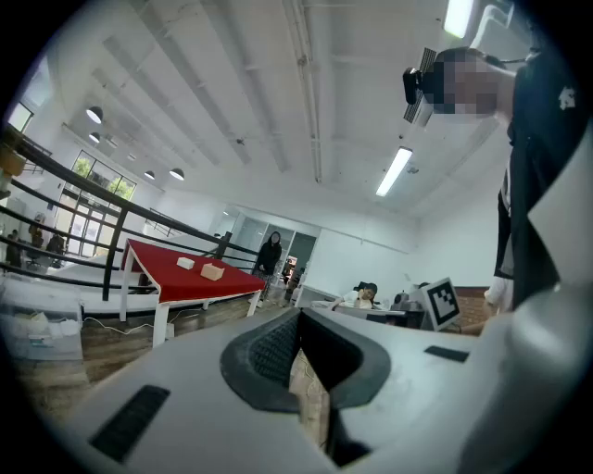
**Which of the two, the packet at (185, 263) or the point at (303, 262), is further from the camera?**
The point at (303, 262).

**farther from camera: the point at (421, 272) or the container at (212, 271)?**
The point at (421, 272).

**how far apart the point at (364, 271) and the container at (212, 271)**
About 320 cm.

**How far back from the lens is the point at (356, 126)?**
About 198 cm.

**Which object has the greater depth, the point at (221, 182) or the point at (335, 180)?**
The point at (221, 182).

**Report the depth value at the point at (208, 274).**
About 88 cm.

**Range to the point at (364, 271)?**
About 314 cm.

